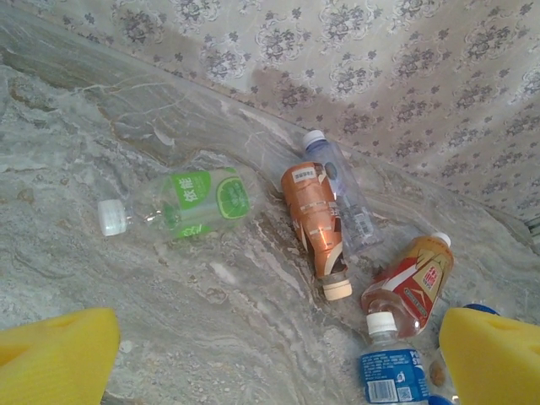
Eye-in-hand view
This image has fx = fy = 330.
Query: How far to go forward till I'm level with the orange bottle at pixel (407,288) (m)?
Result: approx. 0.230 metres
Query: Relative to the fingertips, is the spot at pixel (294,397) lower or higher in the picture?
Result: lower
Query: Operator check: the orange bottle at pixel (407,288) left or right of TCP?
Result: right
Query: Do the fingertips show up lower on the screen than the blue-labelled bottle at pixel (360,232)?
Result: yes
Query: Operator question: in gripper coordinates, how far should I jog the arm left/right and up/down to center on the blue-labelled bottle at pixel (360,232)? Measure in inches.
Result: right 4.0 inches, down 5.4 inches
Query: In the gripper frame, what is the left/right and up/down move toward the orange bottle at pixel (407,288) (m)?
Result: right 0.149 metres, down 0.179 metres
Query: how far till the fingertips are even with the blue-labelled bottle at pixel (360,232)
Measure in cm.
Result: approx. 28.6 centimetres
